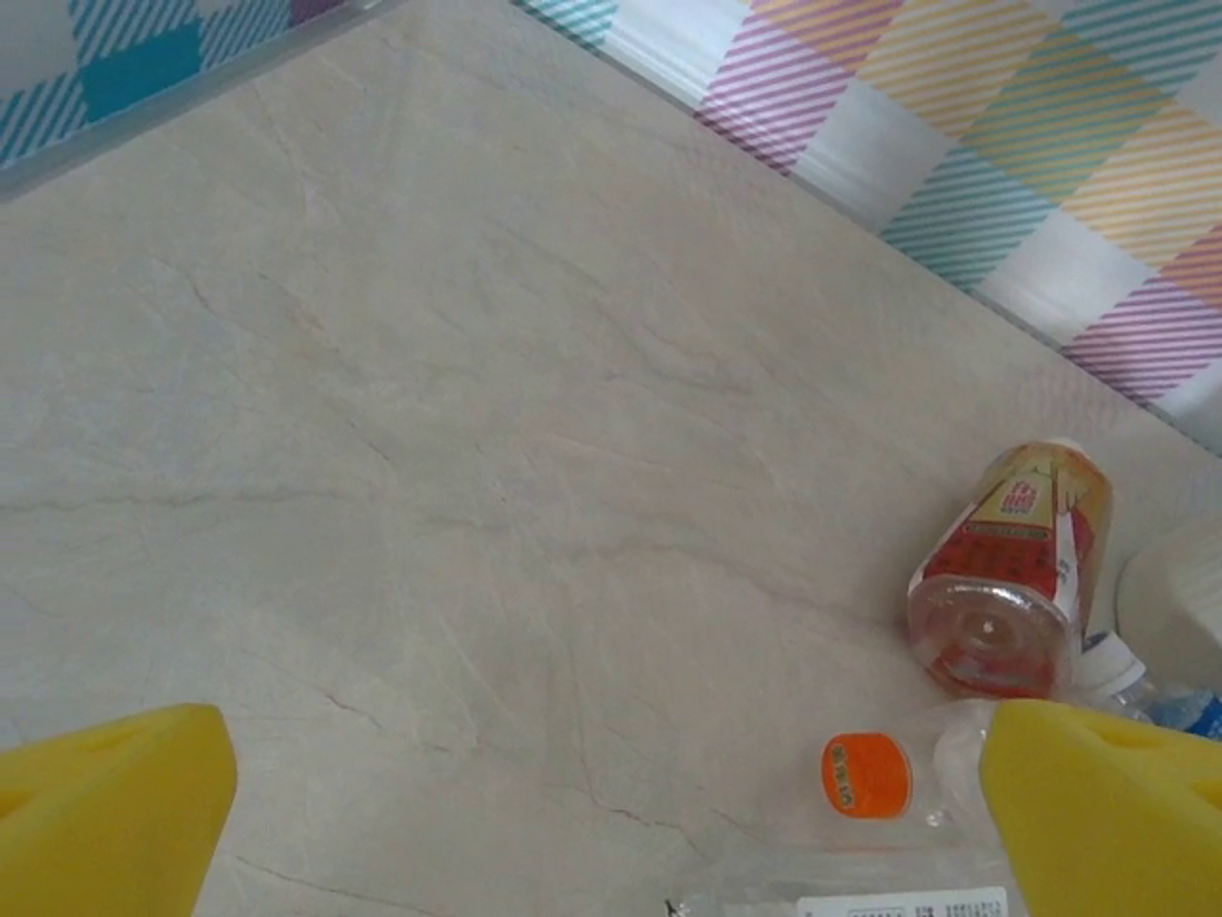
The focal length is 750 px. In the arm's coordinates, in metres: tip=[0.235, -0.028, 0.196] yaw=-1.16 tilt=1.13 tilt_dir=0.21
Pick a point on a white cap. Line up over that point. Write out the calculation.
White cap: at (1110, 667)
Where the gripper would land: (373, 901)
Error right in the picture ≈ 0.312 m
Error up in the picture ≈ 0.101 m
Picture right, in the arm's axes = (cos(yaw), sin(yaw)) = (cos(-1.16), sin(-1.16)) = (0.399, -0.917)
Picture up, in the arm's axes = (-sin(yaw), cos(yaw)) = (0.917, 0.399)
Move = error right × picture right + error up × picture up = 0.312 × (0.399, -0.917) + 0.101 × (0.917, 0.399) = (0.217, -0.246) m
Target = tip + move = (0.235, -0.028) + (0.217, -0.246) = (0.452, -0.274) m
Length of the move = √(0.217² + (-0.246)²) = 0.328 m
Lined up already (within 0.02 m)? 0.328 ≥ 0.02, so no
